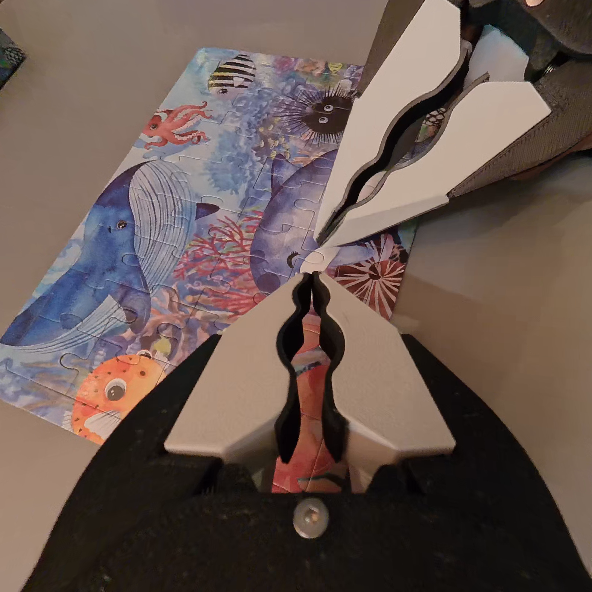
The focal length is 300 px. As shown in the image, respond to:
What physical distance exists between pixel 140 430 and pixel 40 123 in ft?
1.039

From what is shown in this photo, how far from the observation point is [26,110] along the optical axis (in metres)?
0.284

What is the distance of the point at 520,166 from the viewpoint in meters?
0.108

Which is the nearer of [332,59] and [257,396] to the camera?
[257,396]

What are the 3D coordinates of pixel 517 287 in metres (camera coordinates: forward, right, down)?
(0.155, 0.120, -0.004)

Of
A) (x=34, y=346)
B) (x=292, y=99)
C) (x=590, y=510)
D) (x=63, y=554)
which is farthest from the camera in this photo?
(x=292, y=99)

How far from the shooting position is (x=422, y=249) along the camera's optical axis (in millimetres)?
173

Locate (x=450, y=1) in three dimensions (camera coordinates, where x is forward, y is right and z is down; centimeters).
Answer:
(11.1, 5.7, -10.6)

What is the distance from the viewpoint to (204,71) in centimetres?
26.7

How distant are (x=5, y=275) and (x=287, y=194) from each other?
19.3cm

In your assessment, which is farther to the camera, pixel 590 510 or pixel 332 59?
pixel 332 59

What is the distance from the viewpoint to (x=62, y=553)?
0.164ft

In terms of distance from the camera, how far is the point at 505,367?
0.461 ft

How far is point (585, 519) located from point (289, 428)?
144mm

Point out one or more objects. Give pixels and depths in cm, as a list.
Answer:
- jigsaw puzzle [174,223]: 20.9 cm

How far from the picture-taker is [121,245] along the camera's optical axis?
208mm

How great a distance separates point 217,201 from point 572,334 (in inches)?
8.58

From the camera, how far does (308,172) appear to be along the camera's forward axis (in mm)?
207
